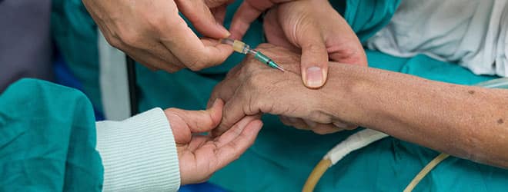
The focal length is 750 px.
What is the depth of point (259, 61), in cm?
74.5
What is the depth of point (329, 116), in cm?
70.0
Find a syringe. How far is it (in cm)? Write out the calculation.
Pixel: (252, 51)
Edge pixels: (222, 38), (285, 71)
Span in the image = √((285 − 222)² + (71 − 38)²) = 71 px
Physical span ≈ 6.9 cm
Distance from the camera = focal length × physical span / span in the image = 750 × 6.9 / 71 = 72.9 cm
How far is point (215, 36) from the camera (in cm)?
73.6
